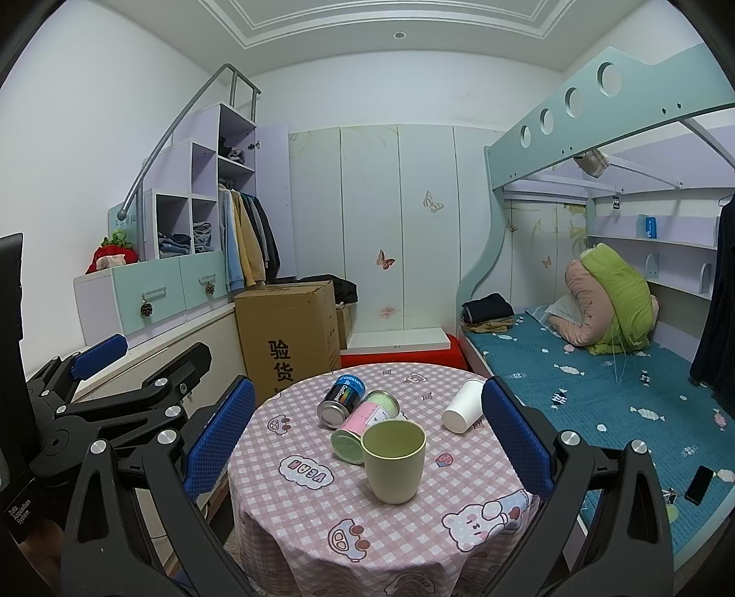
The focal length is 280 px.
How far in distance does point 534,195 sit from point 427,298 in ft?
3.67

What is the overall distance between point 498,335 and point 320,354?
3.462 feet

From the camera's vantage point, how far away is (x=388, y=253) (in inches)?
75.24

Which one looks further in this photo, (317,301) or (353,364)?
(353,364)

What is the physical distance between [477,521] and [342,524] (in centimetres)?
17.1

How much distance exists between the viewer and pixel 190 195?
1092 mm

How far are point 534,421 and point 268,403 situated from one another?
0.61 m

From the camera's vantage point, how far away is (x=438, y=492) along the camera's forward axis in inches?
12.56

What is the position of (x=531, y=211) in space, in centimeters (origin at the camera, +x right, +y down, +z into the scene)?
(119.8, -63.2, 174.7)

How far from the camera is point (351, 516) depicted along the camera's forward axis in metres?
0.29

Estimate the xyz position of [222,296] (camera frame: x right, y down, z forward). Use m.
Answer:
(-0.762, -0.012, 1.362)

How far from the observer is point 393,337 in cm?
185.7

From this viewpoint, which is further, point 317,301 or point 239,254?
point 239,254

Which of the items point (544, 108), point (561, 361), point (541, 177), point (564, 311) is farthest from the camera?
point (564, 311)

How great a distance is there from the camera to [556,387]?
949 millimetres

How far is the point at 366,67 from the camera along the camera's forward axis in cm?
165.4

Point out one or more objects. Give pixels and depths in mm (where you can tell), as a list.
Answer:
- blue can [342,400]: 492 mm
- cardboard box [290,335]: 1296 mm
- pink checked cloth [322,519]: 284 mm
- bunk bed [597,368]: 1004 mm
- white paper cup [462,407]: 442 mm
- pink can [365,425]

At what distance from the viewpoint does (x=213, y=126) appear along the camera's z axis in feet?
4.07
